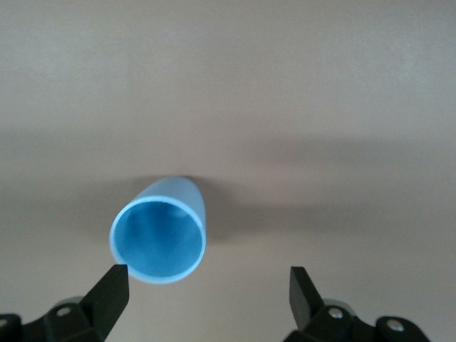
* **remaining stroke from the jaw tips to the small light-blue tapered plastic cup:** 5.1 inches
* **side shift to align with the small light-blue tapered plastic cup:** left: 2.6 inches
